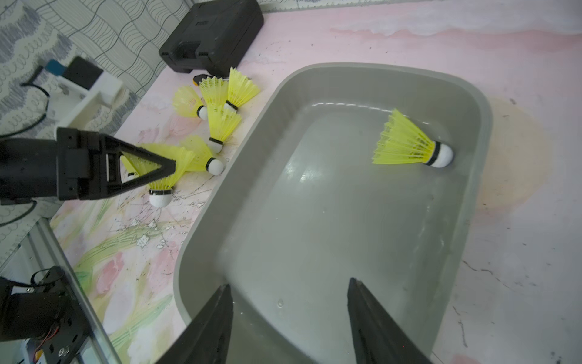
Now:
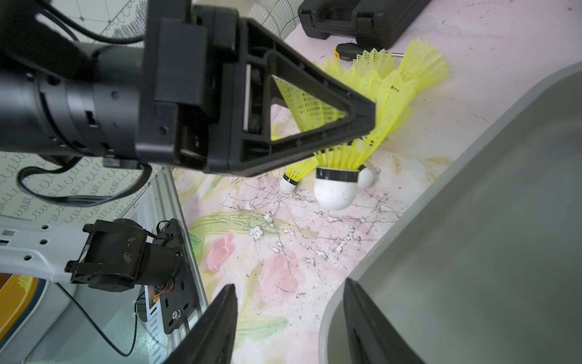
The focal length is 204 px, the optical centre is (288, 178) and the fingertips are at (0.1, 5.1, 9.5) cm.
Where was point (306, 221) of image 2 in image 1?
[182, 214]
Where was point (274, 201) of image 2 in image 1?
[156, 209]
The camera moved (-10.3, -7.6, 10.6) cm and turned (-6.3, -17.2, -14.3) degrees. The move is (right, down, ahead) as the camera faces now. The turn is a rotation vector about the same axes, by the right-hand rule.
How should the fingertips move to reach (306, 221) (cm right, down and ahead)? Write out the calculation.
Same point in image 1: (182, 214)
Lens distortion: small
With the camera's turn undone = (182, 214) rotated by (6.3, 17.2, 14.3) degrees = (249, 172)
Parallax in x = 249 - 306 = -57 px
Pixels from centre = 249 - 288 = -39 px
Depth = (focal length · move right - pixels from centre · move ahead) / parallax = (204 · (-10.3) - (-39) · 10.6) / (-57) = (-2101.2 - (-413.4)) / (-57) = -1687.8 / (-57) = 29.6 cm
Right of the camera ≈ 2.6 cm
Down from the camera ≈ 5.9 cm
Offset = (right, down, depth) - fingertips = (2.6, 5.9, 29.6) - (0.1, 5.1, 9.5) = (2.5, 0.8, 20.1) cm
Between the fingers? no
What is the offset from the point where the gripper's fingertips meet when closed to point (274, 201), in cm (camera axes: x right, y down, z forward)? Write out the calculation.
Same point in image 1: (156, 209)
Lens distortion: small
With the camera's turn undone = (156, 209) rotated by (6.3, 17.2, 14.3) degrees = (230, 162)
Parallax in x = 230 - 274 = -44 px
Pixels from centre = 230 - 288 = -58 px
Depth = (focal length · move right - pixels from centre · move ahead) / parallax = (204 · (-10.3) - (-58) · 10.6) / (-44) = (-2101.2 - (-614.8)) / (-44) = -1486.4 / (-44) = 33.8 cm
Right of the camera ≈ -2.3 cm
Down from the camera ≈ 3.6 cm
Offset = (right, down, depth) - fingertips = (-2.3, 3.6, 33.8) - (0.1, 5.1, 9.5) = (-2.4, -1.5, 24.3) cm
Between the fingers? no
